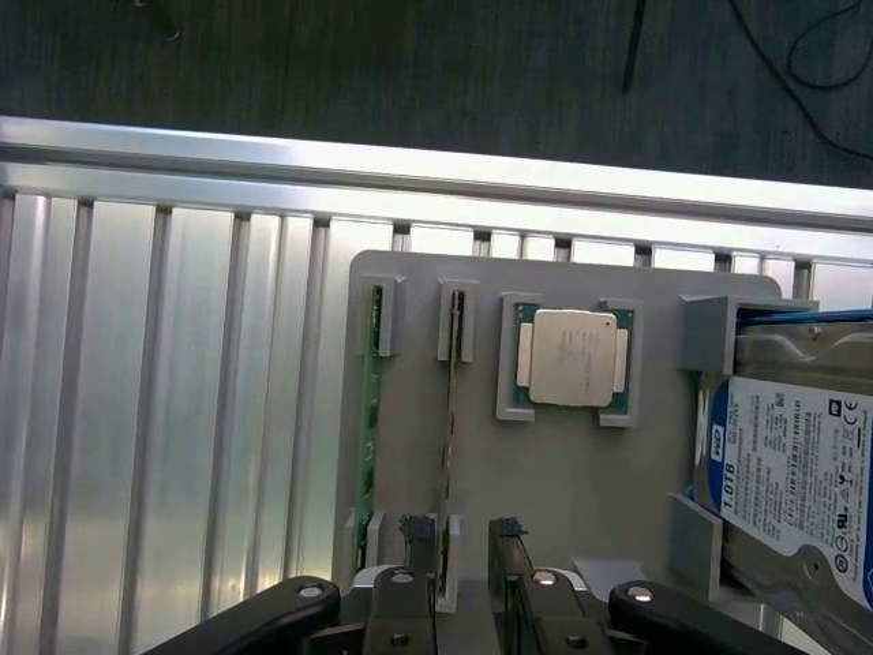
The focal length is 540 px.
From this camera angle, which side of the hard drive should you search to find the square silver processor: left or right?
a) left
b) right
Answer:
a
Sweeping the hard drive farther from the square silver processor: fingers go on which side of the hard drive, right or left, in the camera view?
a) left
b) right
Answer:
a
